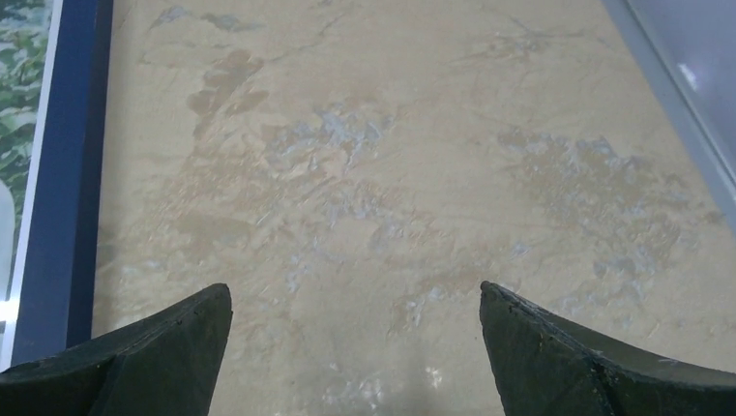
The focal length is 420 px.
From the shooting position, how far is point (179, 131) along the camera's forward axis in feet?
0.800

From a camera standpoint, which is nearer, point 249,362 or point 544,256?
point 249,362

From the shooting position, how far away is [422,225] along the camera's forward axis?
228 millimetres

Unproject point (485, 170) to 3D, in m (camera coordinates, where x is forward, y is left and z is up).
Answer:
(0.248, -0.069, 0.022)

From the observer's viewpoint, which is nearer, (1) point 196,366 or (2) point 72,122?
(1) point 196,366

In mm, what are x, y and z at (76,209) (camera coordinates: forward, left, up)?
(198, 140, -1)

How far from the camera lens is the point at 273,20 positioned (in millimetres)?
293

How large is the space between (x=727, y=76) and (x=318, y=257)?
335 millimetres

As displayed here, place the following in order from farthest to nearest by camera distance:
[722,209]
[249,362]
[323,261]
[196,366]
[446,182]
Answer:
[722,209], [446,182], [323,261], [249,362], [196,366]

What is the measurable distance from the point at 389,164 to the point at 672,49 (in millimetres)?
288

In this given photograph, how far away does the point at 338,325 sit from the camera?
0.652 feet

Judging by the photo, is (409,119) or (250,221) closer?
(250,221)

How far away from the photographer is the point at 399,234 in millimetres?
224

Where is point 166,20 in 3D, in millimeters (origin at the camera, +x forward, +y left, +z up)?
(285, 137, 127)

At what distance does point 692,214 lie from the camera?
0.808ft

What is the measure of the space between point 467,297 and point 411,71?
0.154 meters

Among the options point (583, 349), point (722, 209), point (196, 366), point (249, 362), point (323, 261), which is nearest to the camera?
point (583, 349)

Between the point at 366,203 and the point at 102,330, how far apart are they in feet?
0.465

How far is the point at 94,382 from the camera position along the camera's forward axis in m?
0.069

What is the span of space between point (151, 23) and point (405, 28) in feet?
0.571

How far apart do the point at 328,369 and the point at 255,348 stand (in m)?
0.035

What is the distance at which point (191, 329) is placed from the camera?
10.9cm

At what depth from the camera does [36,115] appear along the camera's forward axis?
0.744ft
